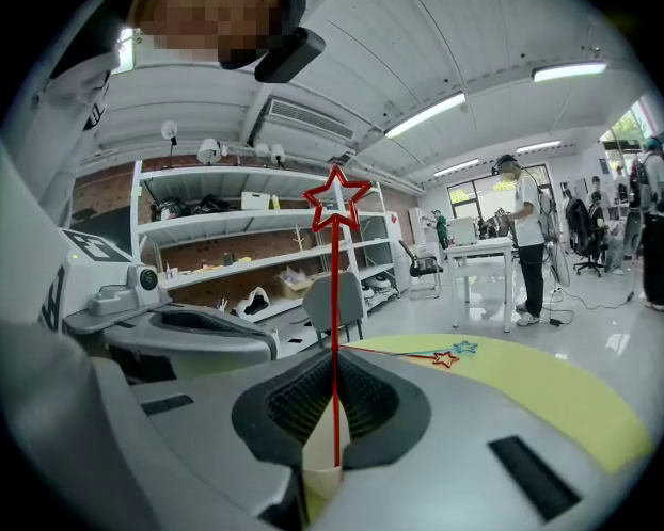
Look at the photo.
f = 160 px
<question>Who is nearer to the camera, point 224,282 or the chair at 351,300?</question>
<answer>the chair at 351,300</answer>
